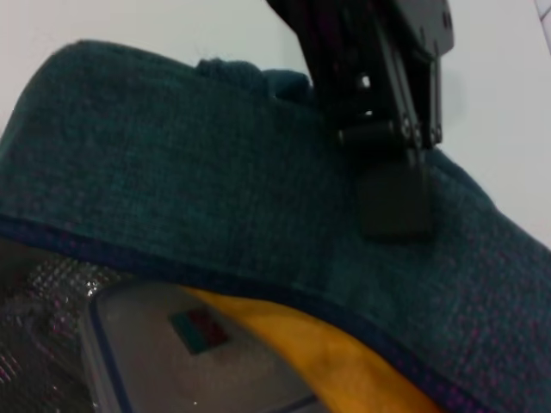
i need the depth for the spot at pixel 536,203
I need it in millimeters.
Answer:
431mm
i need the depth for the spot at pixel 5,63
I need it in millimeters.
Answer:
342mm
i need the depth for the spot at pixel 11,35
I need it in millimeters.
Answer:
352mm
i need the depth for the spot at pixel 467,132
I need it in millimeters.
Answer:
444mm
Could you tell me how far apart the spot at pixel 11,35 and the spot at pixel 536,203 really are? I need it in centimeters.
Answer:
41.3cm
